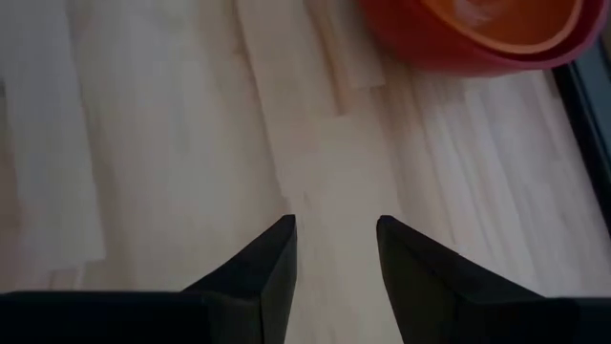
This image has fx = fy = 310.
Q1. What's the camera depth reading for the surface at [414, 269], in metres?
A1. 0.076

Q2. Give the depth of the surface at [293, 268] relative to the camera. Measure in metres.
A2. 0.095

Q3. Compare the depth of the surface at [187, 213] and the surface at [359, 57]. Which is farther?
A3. surface at [359, 57]

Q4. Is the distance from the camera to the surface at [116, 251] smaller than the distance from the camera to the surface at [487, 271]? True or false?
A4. False

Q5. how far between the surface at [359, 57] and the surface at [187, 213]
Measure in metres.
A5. 0.227

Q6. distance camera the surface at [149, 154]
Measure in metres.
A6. 0.250

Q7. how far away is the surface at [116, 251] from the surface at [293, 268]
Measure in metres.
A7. 0.197

